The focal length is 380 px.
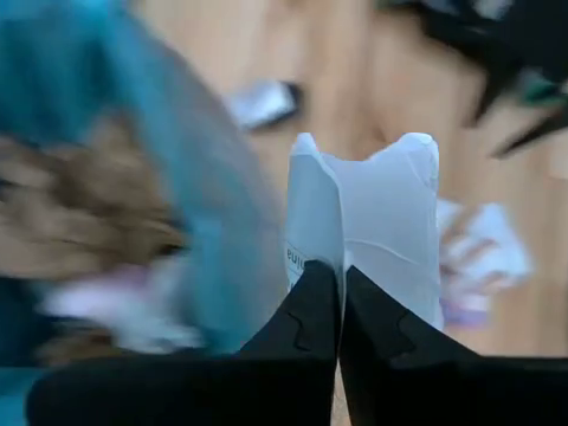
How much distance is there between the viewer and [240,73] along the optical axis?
420 millimetres

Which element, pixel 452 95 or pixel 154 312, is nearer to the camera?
pixel 154 312

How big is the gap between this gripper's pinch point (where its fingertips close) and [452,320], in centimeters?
26.9

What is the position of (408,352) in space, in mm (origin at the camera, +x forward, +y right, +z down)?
(59, 20, 22)

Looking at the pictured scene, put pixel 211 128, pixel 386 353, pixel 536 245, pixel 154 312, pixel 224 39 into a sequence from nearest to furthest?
pixel 386 353
pixel 211 128
pixel 154 312
pixel 536 245
pixel 224 39

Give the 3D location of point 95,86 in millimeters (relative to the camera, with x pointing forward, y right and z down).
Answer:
(207, -100, -67)

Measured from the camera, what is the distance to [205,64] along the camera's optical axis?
42.4 centimetres

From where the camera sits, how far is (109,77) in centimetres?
20.4

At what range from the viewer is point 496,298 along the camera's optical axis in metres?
0.363

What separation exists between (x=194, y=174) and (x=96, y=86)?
0.237 ft

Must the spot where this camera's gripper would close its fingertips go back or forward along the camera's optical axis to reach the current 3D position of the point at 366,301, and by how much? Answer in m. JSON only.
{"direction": "back", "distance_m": 0.030}

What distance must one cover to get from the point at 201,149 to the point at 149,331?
109mm

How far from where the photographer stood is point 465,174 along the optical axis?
1.274 feet

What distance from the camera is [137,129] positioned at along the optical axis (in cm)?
22.4

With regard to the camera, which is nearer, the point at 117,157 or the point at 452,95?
the point at 117,157

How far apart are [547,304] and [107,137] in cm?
40.7

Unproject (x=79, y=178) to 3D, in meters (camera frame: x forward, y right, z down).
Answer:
(0.229, -0.119, -0.020)

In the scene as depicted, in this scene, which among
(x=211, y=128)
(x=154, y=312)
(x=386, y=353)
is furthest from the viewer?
(x=154, y=312)

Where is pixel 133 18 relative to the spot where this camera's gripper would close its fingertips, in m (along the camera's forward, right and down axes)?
(0.069, -0.084, -0.109)

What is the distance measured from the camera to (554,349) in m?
0.352

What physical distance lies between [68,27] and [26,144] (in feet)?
0.255

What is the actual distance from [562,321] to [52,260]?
0.432 meters

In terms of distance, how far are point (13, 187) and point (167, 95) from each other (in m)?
0.113

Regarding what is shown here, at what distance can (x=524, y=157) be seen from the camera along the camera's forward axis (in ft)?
1.276

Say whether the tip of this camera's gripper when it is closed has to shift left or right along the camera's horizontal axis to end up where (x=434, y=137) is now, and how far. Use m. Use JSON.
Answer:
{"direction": "right", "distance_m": 0.144}

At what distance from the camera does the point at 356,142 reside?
1.311 ft
